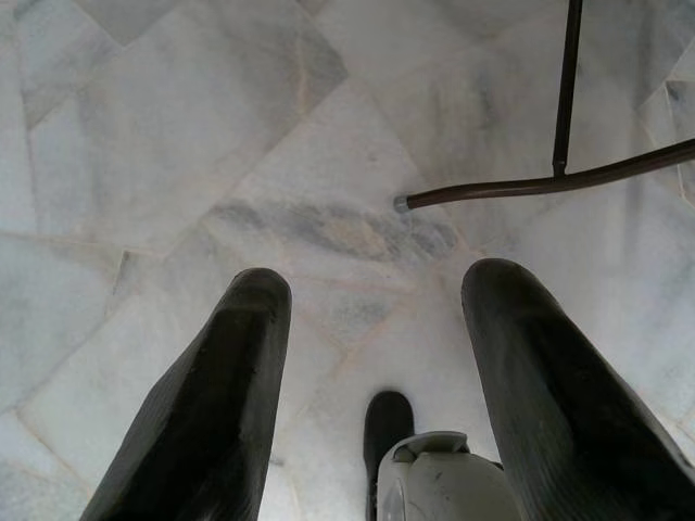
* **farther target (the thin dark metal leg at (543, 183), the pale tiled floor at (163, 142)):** the pale tiled floor
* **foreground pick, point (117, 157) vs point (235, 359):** point (235, 359)
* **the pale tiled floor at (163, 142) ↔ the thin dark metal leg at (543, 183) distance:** 23 inches
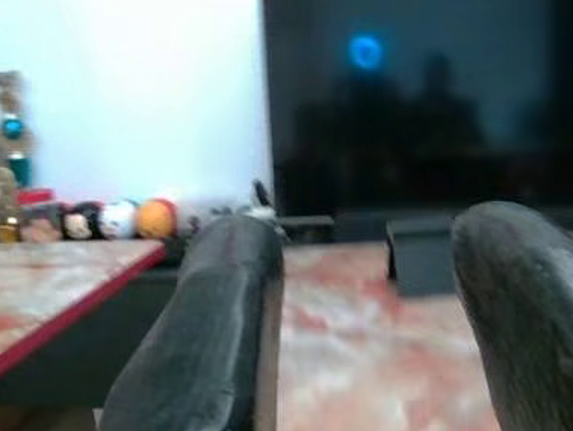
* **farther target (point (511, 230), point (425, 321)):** point (425, 321)
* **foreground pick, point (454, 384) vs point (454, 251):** point (454, 251)
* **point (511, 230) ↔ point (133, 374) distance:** 2 inches
